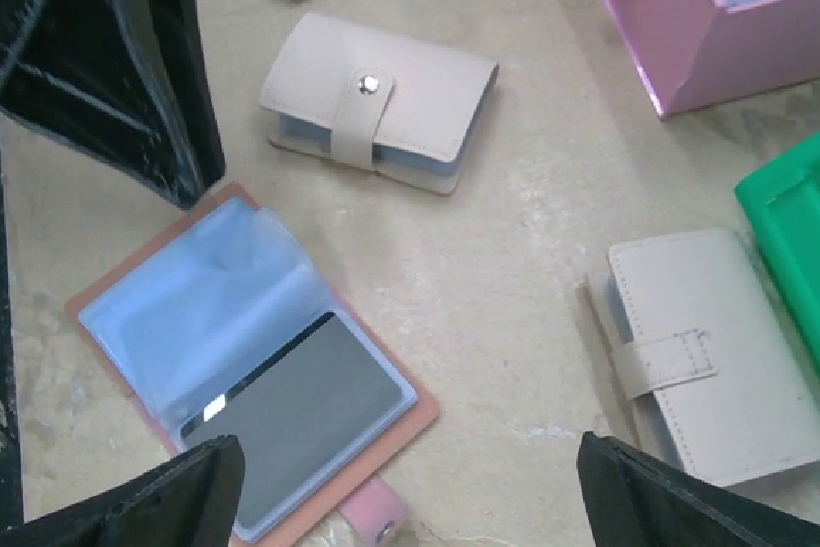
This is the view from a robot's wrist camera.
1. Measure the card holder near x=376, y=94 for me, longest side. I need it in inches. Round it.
4 inches
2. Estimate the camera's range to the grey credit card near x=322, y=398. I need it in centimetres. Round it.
27 centimetres
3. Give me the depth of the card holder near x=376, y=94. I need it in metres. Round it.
0.30 metres
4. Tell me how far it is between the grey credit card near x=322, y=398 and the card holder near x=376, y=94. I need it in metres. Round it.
0.15 metres
